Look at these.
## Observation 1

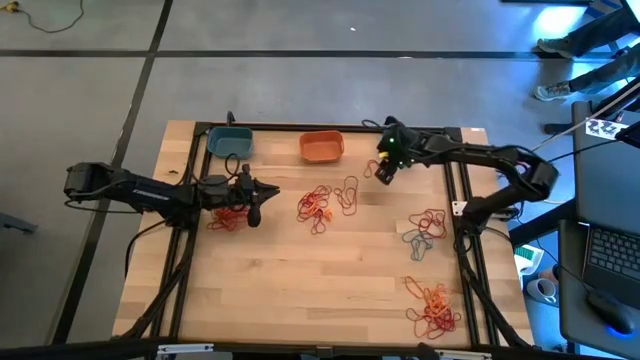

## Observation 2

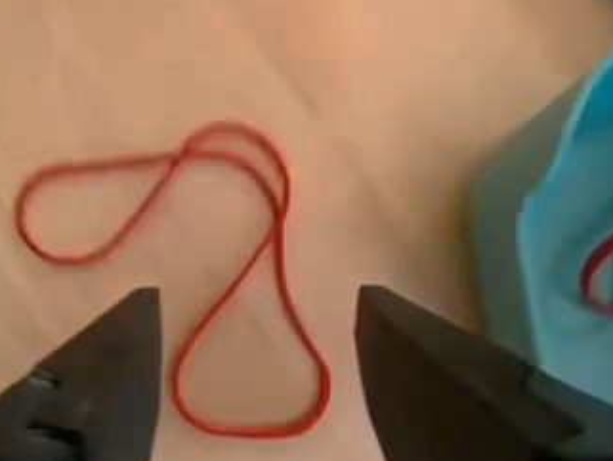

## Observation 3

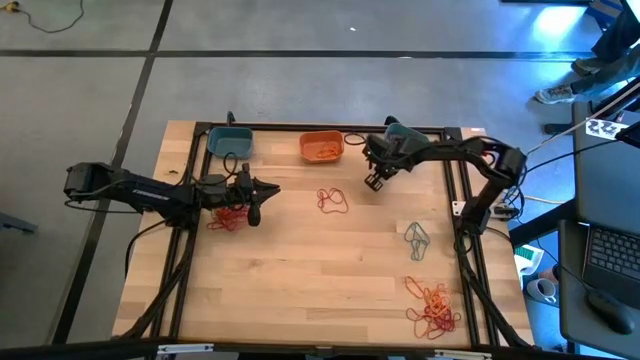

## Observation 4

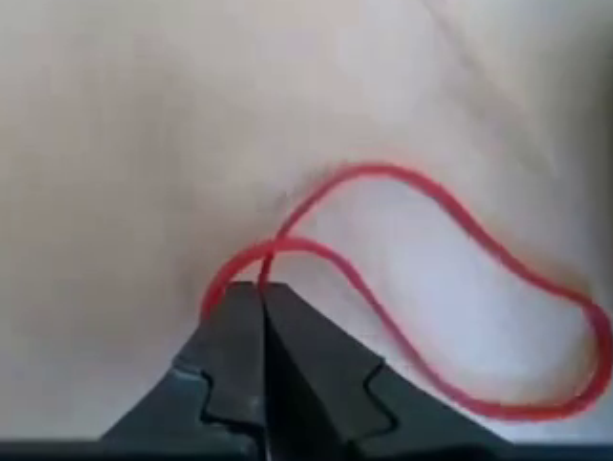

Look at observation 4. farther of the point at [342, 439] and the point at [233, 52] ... the point at [233, 52]
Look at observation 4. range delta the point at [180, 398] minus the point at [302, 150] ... -2.5 inches
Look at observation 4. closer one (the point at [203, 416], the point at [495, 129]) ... the point at [203, 416]
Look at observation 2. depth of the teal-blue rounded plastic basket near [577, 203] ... 7.6 inches
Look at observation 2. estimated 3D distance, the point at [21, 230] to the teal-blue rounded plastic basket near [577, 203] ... 6.2 inches
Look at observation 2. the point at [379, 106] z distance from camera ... 7.8 inches
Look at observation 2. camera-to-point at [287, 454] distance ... 7.1 inches
